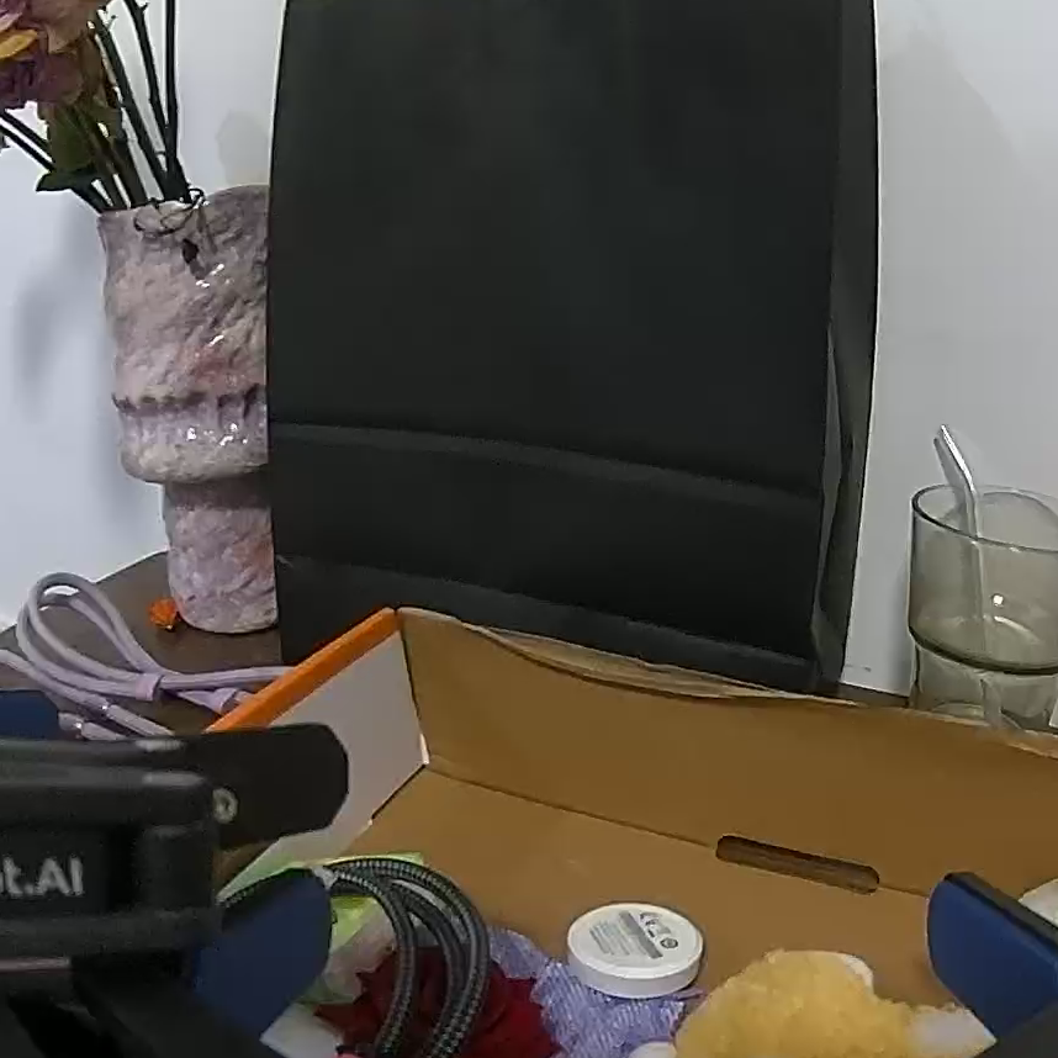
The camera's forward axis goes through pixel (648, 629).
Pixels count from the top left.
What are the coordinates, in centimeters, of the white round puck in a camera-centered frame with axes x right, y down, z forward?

(0.1, 8.5, 26.5)

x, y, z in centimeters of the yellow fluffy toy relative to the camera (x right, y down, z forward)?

(3.8, 8.4, 18.7)

